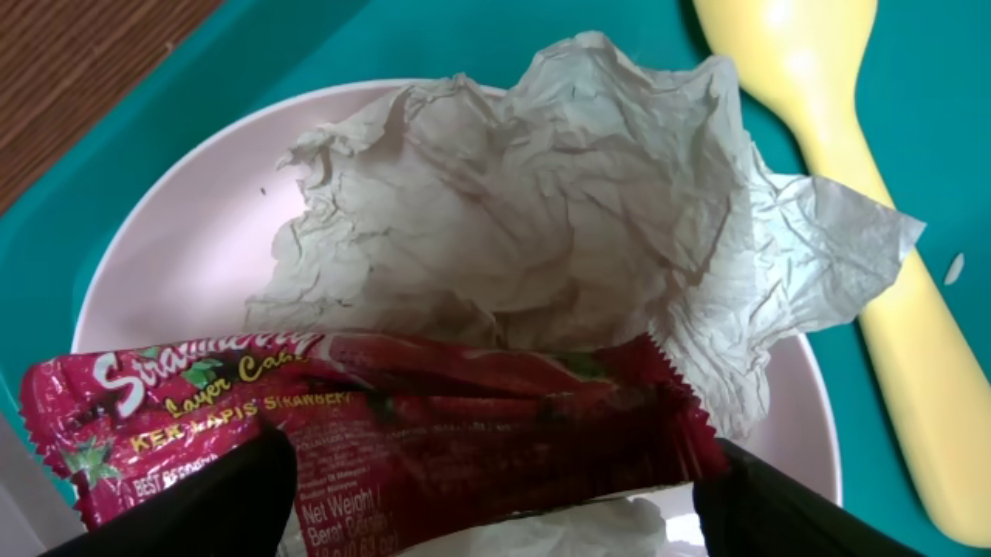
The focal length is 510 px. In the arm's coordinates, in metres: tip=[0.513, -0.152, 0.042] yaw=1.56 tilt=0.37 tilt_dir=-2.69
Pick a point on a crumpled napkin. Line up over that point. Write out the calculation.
Crumpled napkin: at (542, 203)
Spot straight below the gripper: (492, 457)
Error right in the image ≈ 0.007 m
Error up in the image ≈ 0.047 m
Image right, in the arm's axes = (cos(yaw), sin(yaw)) = (cos(1.56), sin(1.56)) = (0.011, 1.000)
Image up, in the arm's axes = (-sin(yaw), cos(yaw)) = (-1.000, 0.011)
Move = error right × image right + error up × image up = 0.007 × (0.011, 1.000) + 0.047 × (-1.000, 0.011) = (-0.047, 0.008) m
New position = tip + move = (0.513, -0.152) + (-0.047, 0.008) = (0.466, -0.144) m
Length of the move = √((-0.047)² + 0.008²) = 0.048 m
Lined up before the move (within 0.02 m)? 0.048 ≥ 0.02, so no
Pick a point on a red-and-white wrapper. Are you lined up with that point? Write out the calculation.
Red-and-white wrapper: at (389, 418)
Spot straight below the gripper: (492, 457)
Error right in the image ≈ -0.020 m
Error up in the image ≈ 0.006 m
Image right, in the arm's axes = (cos(yaw), sin(yaw)) = (cos(1.56), sin(1.56)) = (0.011, 1.000)
Image up, in the arm's axes = (-sin(yaw), cos(yaw)) = (-1.000, 0.011)
Move = error right × image right + error up × image up = -0.020 × (0.011, 1.000) + 0.006 × (-1.000, 0.011) = (-0.006, -0.020) m
New position = tip + move = (0.513, -0.152) + (-0.006, -0.020) = (0.507, -0.172) m
Length of the move = √((-0.006)² + (-0.020)²) = 0.021 m
Lined up (within 0.02 m)? 0.021 ≥ 0.02, so no
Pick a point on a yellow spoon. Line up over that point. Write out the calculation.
Yellow spoon: at (911, 353)
Spot straight below the gripper: (492, 457)
Error right in the image ≈ 0.089 m
Error up in the image ≈ 0.016 m
Image right, in the arm's axes = (cos(yaw), sin(yaw)) = (cos(1.56), sin(1.56)) = (0.011, 1.000)
Image up, in the arm's axes = (-sin(yaw), cos(yaw)) = (-1.000, 0.011)
Move = error right × image right + error up × image up = 0.089 × (0.011, 1.000) + 0.016 × (-1.000, 0.011) = (-0.015, 0.089) m
New position = tip + move = (0.513, -0.152) + (-0.015, 0.089) = (0.498, -0.063) m
Length of the move = √((-0.015)² + 0.089²) = 0.090 m
Lined up before the move (within 0.02 m)? 0.090 ≥ 0.02, so no
